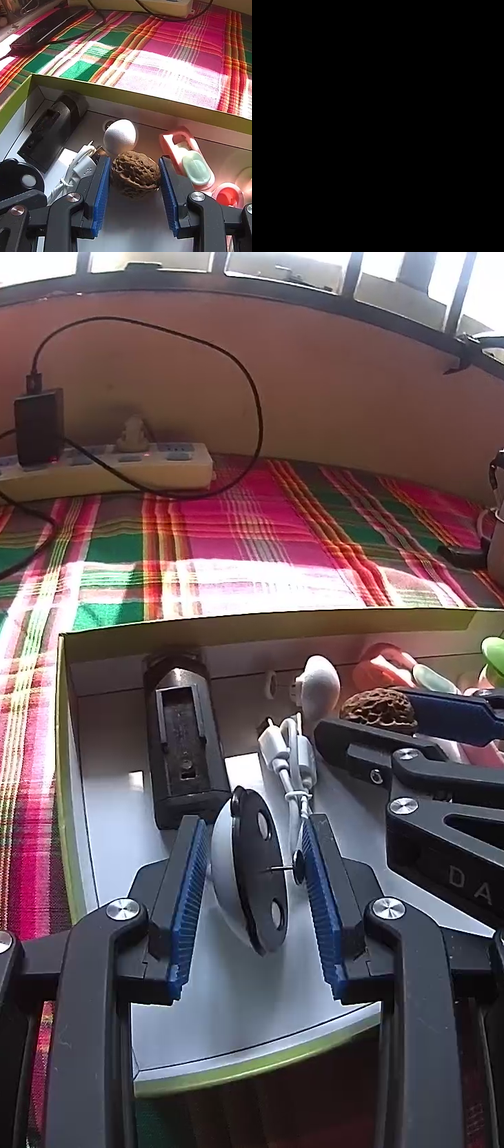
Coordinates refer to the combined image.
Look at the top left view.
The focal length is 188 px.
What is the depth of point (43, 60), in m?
0.228
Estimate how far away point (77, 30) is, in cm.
27.6
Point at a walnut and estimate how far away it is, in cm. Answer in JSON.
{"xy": [135, 173], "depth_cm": 10.2}
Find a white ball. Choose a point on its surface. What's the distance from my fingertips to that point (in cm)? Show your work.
Where the fingertips would meet: pixel (134, 166), depth ~ 12.9 cm
White ball: pixel (120, 137), depth ~ 12.3 cm
Forward = object depth - fingertip depth = 12.3 - 12.9 = -0.6 cm
Right of the fingertips ~ -0.9 cm
Down from the fingertips ~ -2.2 cm
Distance = sqrt(forward**2 + right**2 + down**2) = sqrt((-0.6)**2 + (-0.9)**2 + (-2.2)**2) = 2.5 cm
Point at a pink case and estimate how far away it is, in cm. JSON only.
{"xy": [182, 150], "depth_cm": 11.4}
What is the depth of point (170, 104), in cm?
12.3
